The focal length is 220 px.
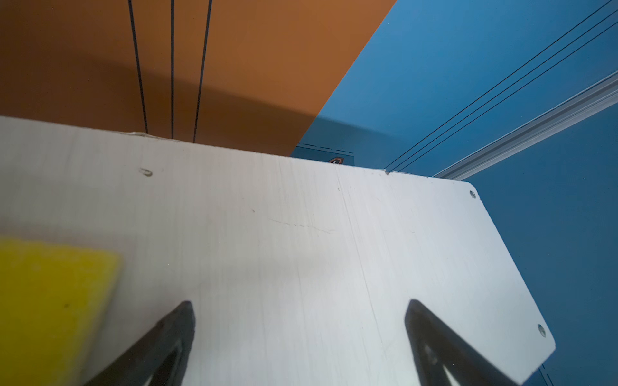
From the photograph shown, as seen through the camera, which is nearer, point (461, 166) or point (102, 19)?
point (102, 19)

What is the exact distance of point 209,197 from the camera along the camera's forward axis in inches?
5.21

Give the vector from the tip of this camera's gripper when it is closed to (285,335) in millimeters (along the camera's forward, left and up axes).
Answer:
(26, 8, -25)

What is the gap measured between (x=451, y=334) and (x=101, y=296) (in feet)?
0.412

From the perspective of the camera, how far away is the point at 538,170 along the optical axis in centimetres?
57.5

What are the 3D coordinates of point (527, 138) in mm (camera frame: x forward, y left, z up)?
(579, -608, 128)

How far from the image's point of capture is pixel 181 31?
0.252 m

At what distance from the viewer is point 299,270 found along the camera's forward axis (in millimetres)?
140

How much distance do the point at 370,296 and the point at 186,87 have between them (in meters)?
0.340

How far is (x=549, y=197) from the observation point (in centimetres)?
55.5

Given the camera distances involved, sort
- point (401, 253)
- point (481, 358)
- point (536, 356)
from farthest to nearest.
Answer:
point (536, 356) > point (401, 253) > point (481, 358)

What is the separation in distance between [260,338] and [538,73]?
643 mm

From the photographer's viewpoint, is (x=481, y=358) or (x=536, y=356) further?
(x=536, y=356)

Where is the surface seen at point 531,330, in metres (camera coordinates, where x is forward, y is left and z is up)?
(0.236, -0.252, -0.144)

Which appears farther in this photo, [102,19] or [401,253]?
[102,19]

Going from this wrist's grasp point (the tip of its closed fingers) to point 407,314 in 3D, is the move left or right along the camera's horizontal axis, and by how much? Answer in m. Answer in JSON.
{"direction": "right", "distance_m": 0.048}

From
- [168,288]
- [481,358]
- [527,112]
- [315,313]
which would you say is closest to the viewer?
[481,358]

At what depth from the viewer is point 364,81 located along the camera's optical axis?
1.194 feet

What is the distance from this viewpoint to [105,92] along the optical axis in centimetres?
29.8

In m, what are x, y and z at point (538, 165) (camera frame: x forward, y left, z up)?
(0.575, -0.634, 0.060)

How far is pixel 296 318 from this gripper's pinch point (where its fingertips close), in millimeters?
38

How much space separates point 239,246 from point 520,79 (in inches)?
24.05

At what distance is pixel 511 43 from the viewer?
35.3 centimetres

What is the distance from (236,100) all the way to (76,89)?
8.03 inches

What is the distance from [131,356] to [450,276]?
0.247 meters

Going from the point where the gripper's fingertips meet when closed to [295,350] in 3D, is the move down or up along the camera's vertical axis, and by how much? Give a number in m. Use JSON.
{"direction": "down", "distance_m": 0.032}

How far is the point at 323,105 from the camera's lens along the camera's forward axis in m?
0.396
